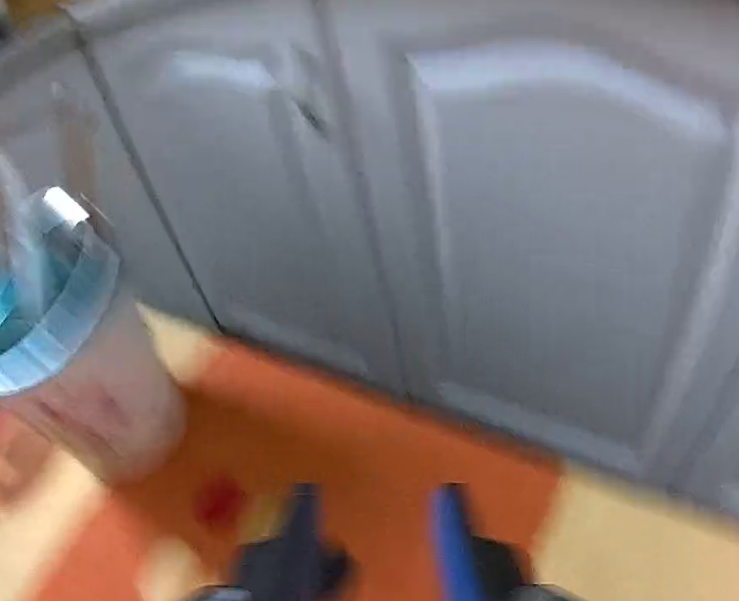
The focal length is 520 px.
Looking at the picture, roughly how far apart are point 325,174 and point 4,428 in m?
0.434

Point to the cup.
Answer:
(41, 316)

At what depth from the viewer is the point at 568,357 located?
0.582m

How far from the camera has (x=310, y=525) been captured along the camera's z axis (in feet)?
0.318

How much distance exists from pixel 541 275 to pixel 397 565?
1.205 feet

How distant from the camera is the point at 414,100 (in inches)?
18.43

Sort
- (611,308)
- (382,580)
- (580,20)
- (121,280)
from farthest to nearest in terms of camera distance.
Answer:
(611,308) → (580,20) → (121,280) → (382,580)

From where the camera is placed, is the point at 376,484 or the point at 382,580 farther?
the point at 376,484

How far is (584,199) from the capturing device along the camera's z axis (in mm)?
439

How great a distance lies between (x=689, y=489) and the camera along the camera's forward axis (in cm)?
60.4

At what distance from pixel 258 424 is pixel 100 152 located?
64.2cm

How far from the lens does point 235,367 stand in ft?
1.185

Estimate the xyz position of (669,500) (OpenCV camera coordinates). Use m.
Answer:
(0.449, 0.282, 0.645)

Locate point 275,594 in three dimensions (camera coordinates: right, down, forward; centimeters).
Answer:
(-1.5, 4.7, 7.5)

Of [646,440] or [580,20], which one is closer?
[580,20]

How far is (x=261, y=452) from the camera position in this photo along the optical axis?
0.304 m

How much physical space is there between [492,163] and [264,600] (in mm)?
454

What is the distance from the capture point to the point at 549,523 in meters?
0.238
